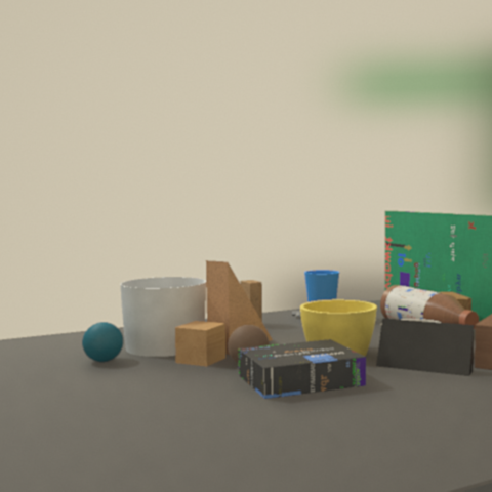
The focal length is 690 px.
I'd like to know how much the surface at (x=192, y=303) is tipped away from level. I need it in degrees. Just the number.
88

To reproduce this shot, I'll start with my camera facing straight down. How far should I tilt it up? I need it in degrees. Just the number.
85

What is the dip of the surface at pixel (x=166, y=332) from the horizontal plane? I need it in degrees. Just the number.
86

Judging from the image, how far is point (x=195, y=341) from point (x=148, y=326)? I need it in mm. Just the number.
92

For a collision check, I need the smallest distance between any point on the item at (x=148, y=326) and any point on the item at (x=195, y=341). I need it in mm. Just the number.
13

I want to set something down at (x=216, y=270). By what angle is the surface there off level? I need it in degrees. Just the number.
90

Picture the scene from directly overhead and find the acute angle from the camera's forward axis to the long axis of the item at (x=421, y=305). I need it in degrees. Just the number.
26

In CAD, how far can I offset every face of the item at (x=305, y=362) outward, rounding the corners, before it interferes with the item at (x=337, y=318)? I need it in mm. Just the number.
18

